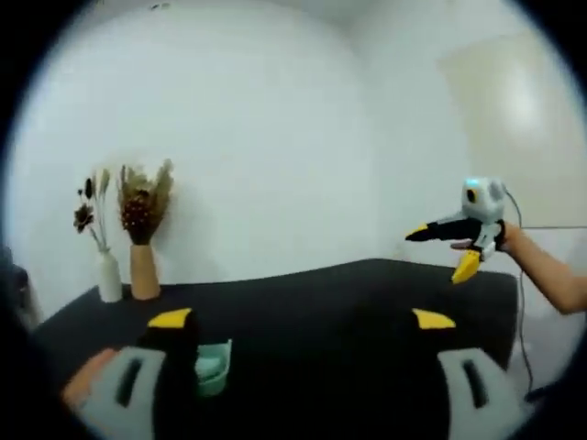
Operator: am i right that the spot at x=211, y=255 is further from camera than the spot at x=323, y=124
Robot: Nope.
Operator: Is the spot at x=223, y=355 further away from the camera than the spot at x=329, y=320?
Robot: Nope.
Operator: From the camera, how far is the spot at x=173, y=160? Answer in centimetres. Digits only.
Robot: 50.0
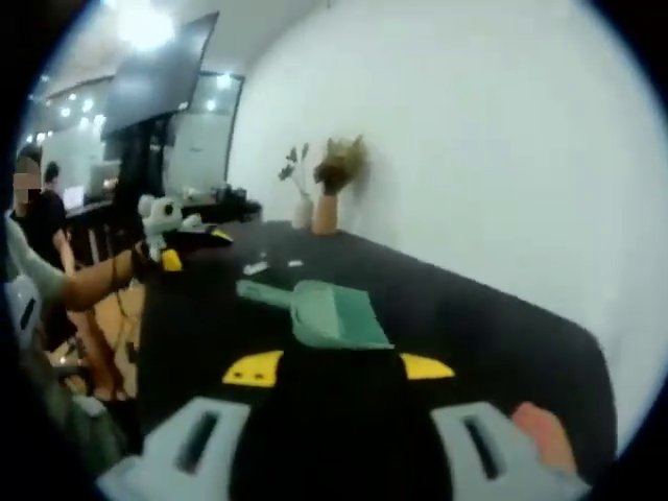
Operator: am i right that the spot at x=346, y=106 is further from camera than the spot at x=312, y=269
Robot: Yep.
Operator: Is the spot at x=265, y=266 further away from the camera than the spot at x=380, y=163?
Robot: Nope.
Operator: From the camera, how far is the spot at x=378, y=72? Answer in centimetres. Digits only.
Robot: 63.1
